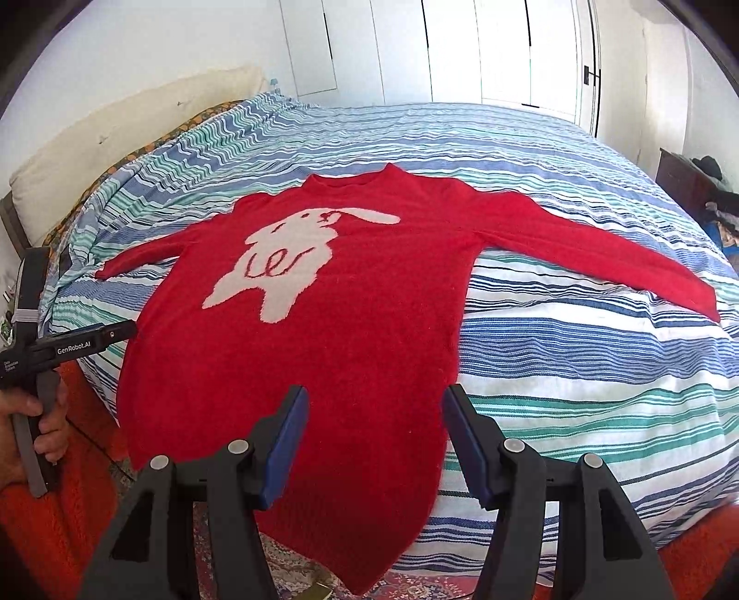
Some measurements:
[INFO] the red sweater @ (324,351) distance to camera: 7.3 in
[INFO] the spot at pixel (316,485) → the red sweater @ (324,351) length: 3.4 in
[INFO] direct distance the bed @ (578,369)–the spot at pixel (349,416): 5.9 in
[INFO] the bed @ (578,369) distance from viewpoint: 6.0 in
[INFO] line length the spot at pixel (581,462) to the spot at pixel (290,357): 6.8 in
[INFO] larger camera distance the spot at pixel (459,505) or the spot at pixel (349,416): the spot at pixel (349,416)
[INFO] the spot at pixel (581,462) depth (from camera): 2.4 in
